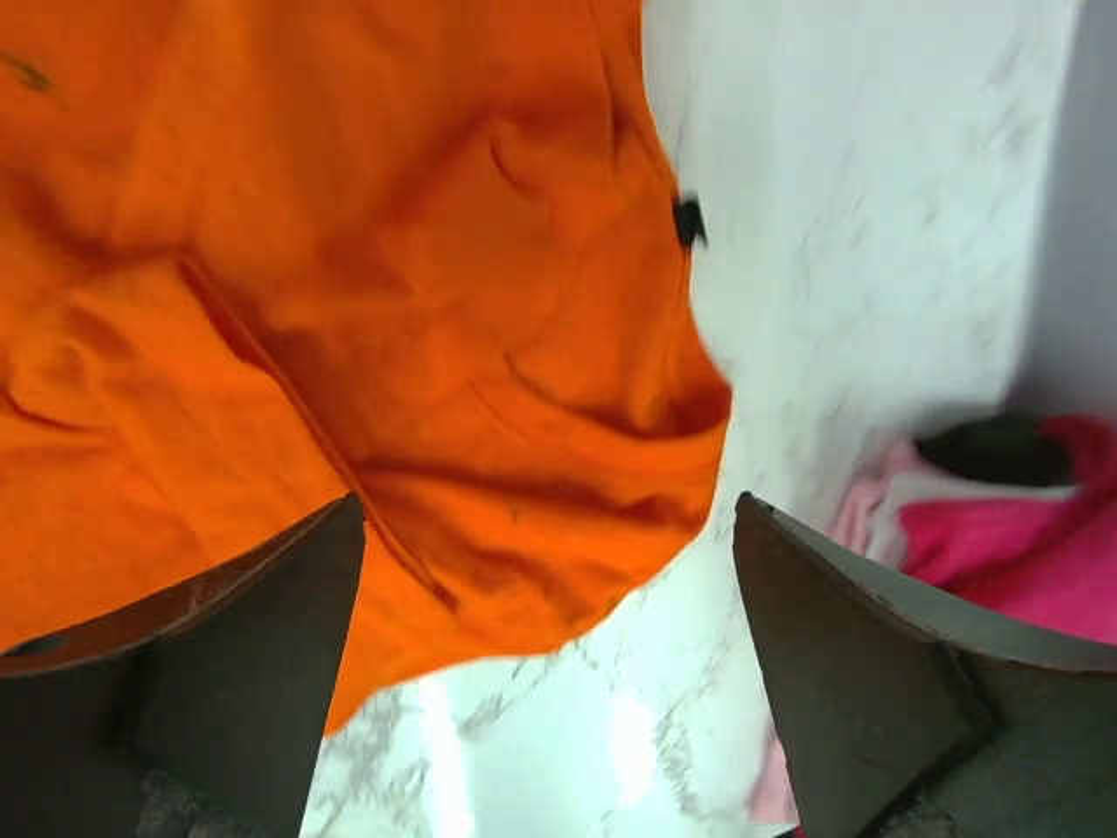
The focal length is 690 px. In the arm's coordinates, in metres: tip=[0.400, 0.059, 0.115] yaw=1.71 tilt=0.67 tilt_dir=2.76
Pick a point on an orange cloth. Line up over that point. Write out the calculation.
Orange cloth: pixel (332, 245)
Going straight down, the gripper lands at: (446, 406)
Gap right in the picture ≈ -0.033 m
Gap up in the picture ≈ 0.055 m
Picture right, in the arm's axes = (cos(yaw), sin(yaw)) = (cos(1.71), sin(1.71)) = (-0.139, 0.990)
Picture up, in the arm's axes = (-sin(yaw), cos(yaw)) = (-0.990, -0.139)
Move = gap right * picture right + gap up * picture up = -0.033 * (-0.139, 0.990) + 0.055 * (-0.990, -0.139) = (-0.050, -0.040) m
Goal = tip + move = (0.400, 0.059) + (-0.050, -0.040) = (0.350, 0.019) m
Distance to move = sqrt((-0.050)^2 + (-0.040)^2) = 0.064 m
Already lined up (within 0.02 m)? 0.064 >= 0.02, so no
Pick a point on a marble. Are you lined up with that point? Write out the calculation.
Marble: pixel (859, 144)
Going straight down, the gripper lands at: (446, 406)
Gap right in the picture ≈ 0.174 m
Gap up in the picture ≈ 0.090 m
Picture right, in the arm's axes = (cos(yaw), sin(yaw)) = (cos(1.71), sin(1.71)) = (-0.139, 0.990)
Picture up, in the arm's axes = (-sin(yaw), cos(yaw)) = (-0.990, -0.139)
Move = gap right * picture right + gap up * picture up = 0.174 * (-0.139, 0.990) + 0.090 * (-0.990, -0.139) = (-0.113, 0.160) m
Goal = tip + move = (0.400, 0.059) + (-0.113, 0.160) = (0.287, 0.219) m
Distance to move = sqrt((-0.113)^2 + 0.160^2) = 0.196 m
Lined up (within 0.02 m)? 0.196 >= 0.02, so no
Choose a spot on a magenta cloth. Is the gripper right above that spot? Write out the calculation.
Magenta cloth: pixel (1030, 559)
Going straight down, the gripper lands at: (446, 406)
Gap right in the picture ≈ 0.226 m
Gap up in the picture ≈ -0.074 m
Picture right, in the arm's axes = (cos(yaw), sin(yaw)) = (cos(1.71), sin(1.71)) = (-0.139, 0.990)
Picture up, in the arm's axes = (-sin(yaw), cos(yaw)) = (-0.990, -0.139)
Move = gap right * picture right + gap up * picture up = 0.226 * (-0.139, 0.990) + (-0.074) * (-0.990, -0.139) = (0.042, 0.234) m
Goal = tip + move = (0.400, 0.059) + (0.042, 0.234) = (0.442, 0.293) m
Distance to move = sqrt(0.042^2 + 0.234^2) = 0.238 m
Lined up (within 0.02 m)? 0.238 >= 0.02, so no
